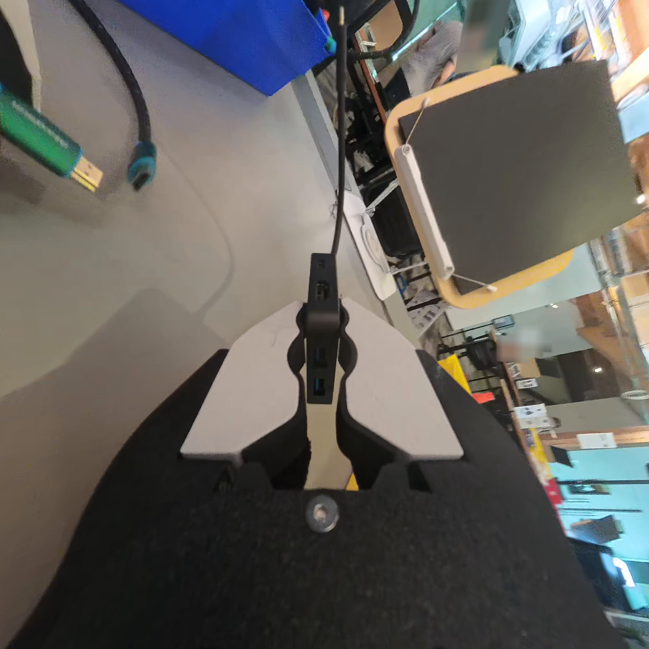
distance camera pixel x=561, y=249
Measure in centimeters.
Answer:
44.9 centimeters
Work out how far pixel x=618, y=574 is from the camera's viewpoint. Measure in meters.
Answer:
1.822 meters
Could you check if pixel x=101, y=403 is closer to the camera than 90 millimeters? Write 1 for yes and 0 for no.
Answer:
0
